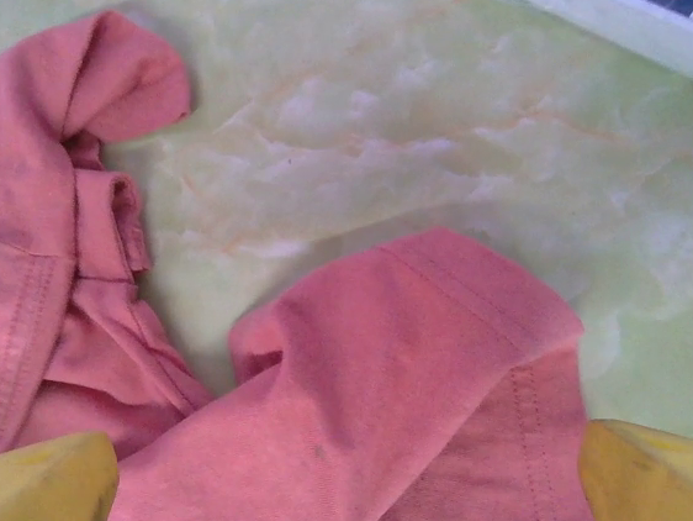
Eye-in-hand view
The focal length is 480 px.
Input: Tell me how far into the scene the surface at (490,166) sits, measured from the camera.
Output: 17.8 cm.
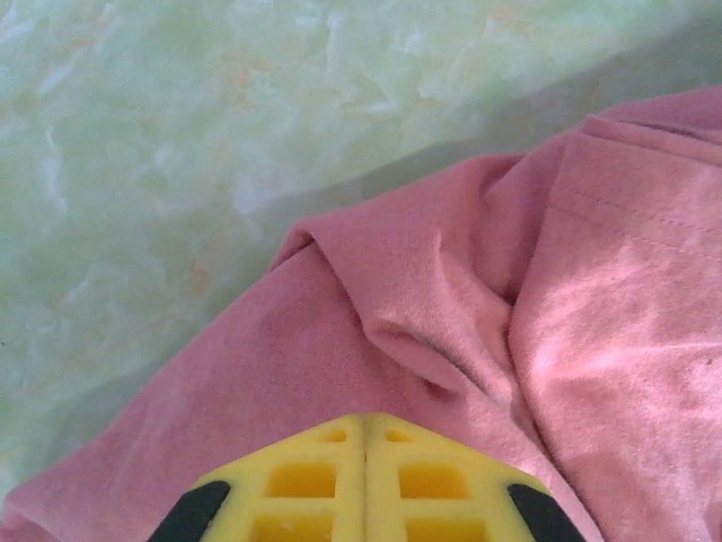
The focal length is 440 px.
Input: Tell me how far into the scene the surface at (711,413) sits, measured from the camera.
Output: 15.1 cm.
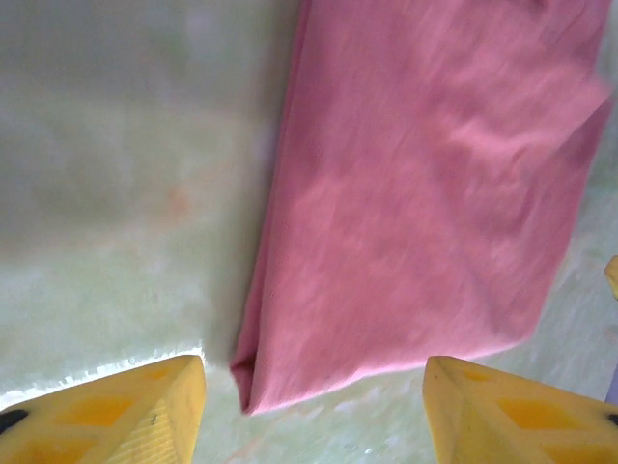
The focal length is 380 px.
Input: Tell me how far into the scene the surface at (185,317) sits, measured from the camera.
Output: 14.1 cm.
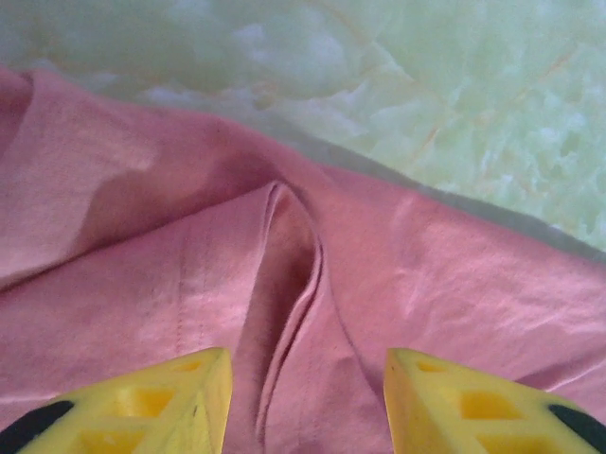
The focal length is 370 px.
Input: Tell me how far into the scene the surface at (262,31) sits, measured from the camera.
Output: 12.5 cm.
